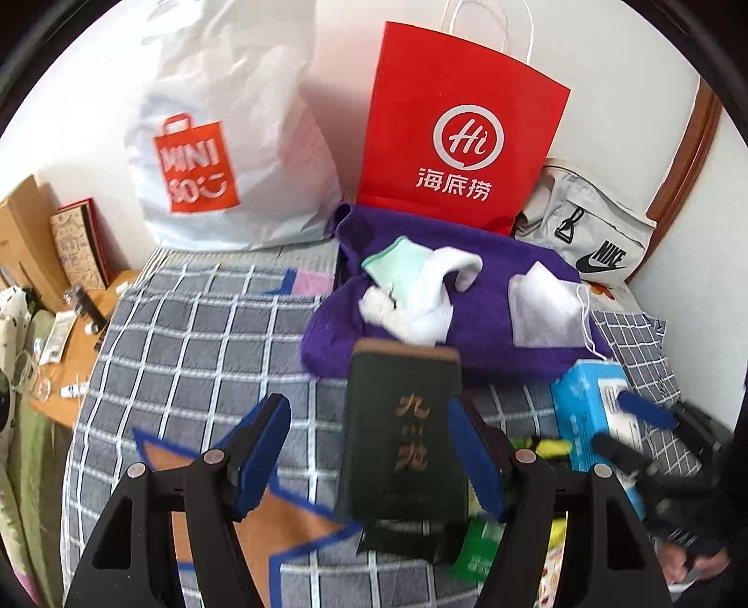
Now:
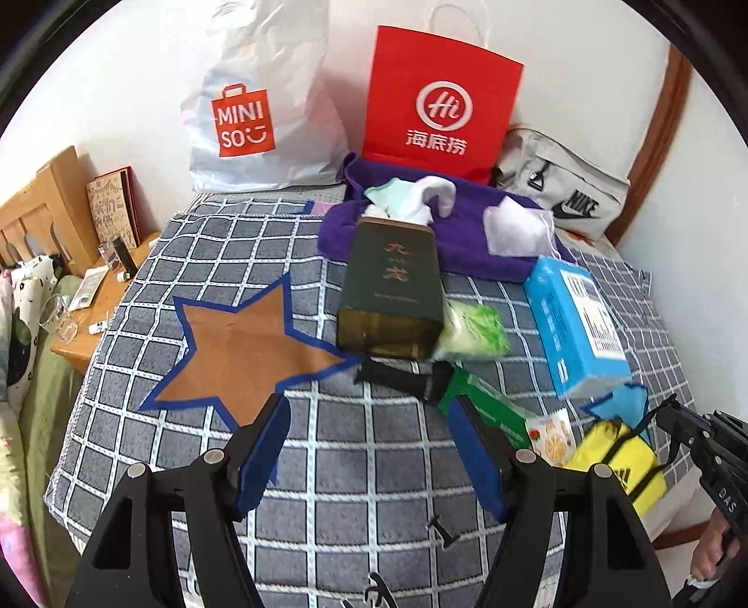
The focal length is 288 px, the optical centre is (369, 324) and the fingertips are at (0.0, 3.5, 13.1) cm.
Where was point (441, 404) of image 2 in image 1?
[454, 566]
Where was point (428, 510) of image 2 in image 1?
out of view
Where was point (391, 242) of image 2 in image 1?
[404, 396]
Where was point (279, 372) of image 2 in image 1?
[270, 544]
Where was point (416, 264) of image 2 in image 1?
[437, 426]
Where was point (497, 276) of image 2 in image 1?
[522, 374]
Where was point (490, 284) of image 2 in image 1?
[514, 392]
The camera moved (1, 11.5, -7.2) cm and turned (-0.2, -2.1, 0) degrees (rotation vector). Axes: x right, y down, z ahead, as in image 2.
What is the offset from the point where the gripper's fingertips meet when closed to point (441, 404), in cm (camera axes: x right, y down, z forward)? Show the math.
In image 1: (454, 566)
Lens distortion: too large to triangulate
Estimated depth ≈ 21.9 cm
Right of the camera ≈ 5.7 cm
Down from the camera ≈ 6.3 cm
From the fingertips = (right, down, depth) − fingertips = (5.7, 6.3, 21.9) − (0.0, 3.5, 13.1) = (5.7, 2.8, 8.8) cm
Between the fingers? no
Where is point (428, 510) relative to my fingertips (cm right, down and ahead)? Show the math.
In image 1: out of view, so can't triangulate
Estimated depth ≈ 17.5 cm
Right of the camera ≈ 4.3 cm
Down from the camera ≈ 13.6 cm
From the fingertips = (right, down, depth) − fingertips = (4.3, 13.6, 17.5) − (0.0, 3.5, 13.1) = (4.3, 10.1, 4.4) cm
Between the fingers? no
